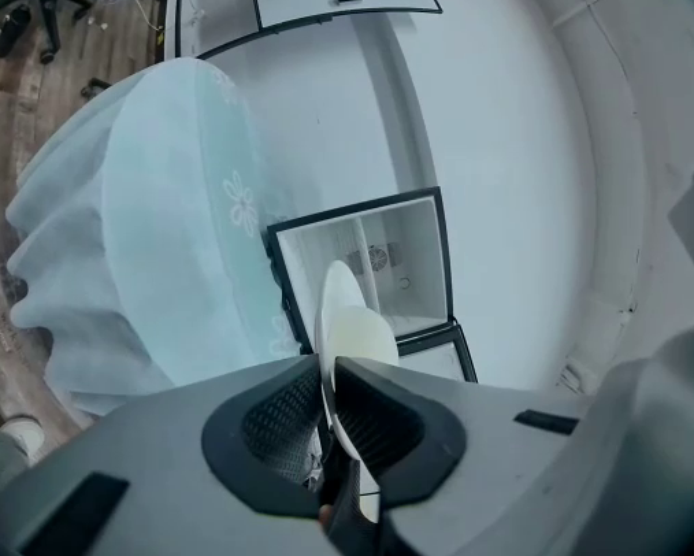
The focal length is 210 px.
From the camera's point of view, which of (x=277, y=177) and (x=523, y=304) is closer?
(x=277, y=177)

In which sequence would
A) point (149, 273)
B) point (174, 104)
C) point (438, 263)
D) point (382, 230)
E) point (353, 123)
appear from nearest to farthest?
1. point (149, 273)
2. point (174, 104)
3. point (438, 263)
4. point (382, 230)
5. point (353, 123)

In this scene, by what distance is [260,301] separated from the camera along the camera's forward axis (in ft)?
1.369

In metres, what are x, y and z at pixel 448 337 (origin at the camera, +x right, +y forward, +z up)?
(0.276, 0.539, -0.167)

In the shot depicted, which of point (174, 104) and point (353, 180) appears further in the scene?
point (353, 180)

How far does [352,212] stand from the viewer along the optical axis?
1.547 ft

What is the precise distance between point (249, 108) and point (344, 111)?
53.9 cm

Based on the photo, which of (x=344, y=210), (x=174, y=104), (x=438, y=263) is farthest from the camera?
(x=438, y=263)

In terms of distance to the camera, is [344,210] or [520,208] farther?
[520,208]

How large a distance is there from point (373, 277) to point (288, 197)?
0.503m

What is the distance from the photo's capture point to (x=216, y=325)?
259 mm

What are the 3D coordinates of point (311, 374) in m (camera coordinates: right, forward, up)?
(-0.017, 0.101, -0.049)

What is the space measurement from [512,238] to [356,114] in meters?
1.110

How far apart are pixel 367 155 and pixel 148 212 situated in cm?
100.4

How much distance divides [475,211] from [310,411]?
1159mm

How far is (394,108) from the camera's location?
0.859m

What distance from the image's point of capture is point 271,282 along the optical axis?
49.3cm

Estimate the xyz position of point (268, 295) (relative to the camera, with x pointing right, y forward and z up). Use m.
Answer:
(-0.181, 0.463, -0.042)

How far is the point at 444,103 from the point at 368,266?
907mm

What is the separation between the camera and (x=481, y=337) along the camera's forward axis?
1.188 metres

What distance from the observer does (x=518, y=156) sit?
2.838ft

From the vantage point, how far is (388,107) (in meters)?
0.856

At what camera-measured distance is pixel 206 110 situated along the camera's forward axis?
0.270 metres
